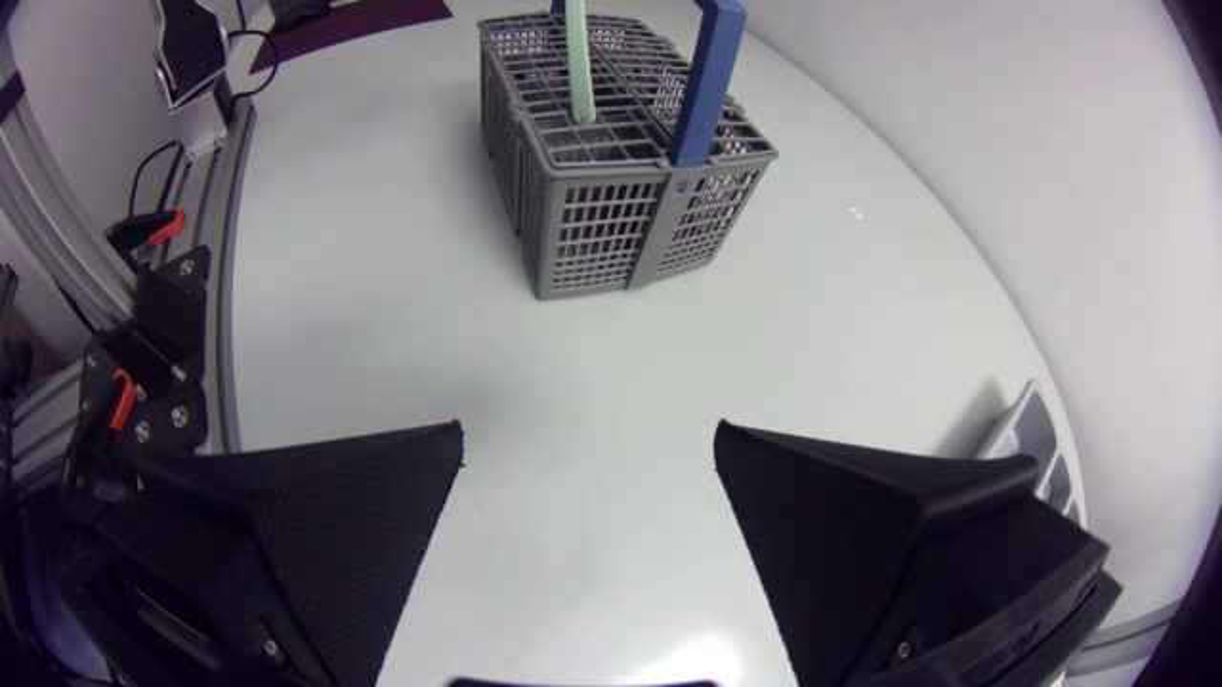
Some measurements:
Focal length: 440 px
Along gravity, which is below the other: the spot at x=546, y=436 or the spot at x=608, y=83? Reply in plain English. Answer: The spot at x=546, y=436 is lower.
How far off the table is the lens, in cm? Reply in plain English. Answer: It's 25.2 centimeters up.
